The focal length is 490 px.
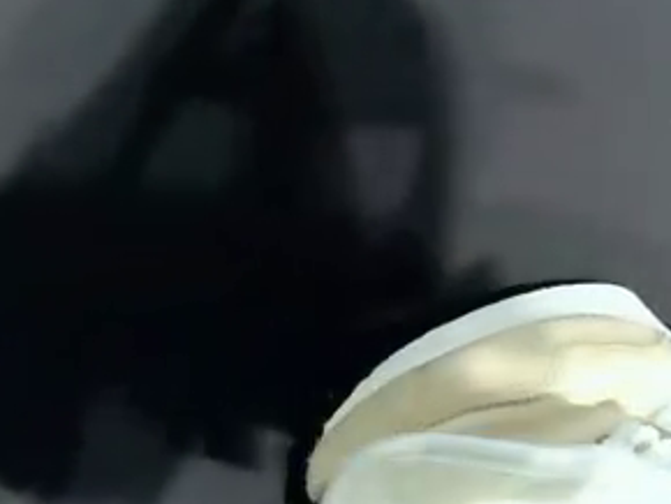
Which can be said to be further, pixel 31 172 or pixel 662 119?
pixel 662 119

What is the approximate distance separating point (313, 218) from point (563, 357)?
9.6 cm

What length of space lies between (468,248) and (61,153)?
0.454 feet

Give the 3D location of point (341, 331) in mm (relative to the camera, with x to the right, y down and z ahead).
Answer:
(2, 26, 161)

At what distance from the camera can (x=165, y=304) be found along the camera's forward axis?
0.151 meters

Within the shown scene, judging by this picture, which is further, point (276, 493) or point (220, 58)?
point (276, 493)

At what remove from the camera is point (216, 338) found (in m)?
0.155

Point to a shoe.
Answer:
[593, 472]

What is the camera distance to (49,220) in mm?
142

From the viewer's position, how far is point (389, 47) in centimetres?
15.1

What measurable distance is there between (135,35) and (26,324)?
104mm

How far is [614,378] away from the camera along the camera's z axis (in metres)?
0.158

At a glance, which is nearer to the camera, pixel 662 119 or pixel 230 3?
pixel 230 3

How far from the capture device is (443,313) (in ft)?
0.542

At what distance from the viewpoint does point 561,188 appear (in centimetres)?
16.5

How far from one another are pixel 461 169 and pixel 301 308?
0.071 metres

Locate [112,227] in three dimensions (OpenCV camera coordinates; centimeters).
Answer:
(-7.1, -1.0, 14.6)

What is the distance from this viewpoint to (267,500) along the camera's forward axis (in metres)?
0.165
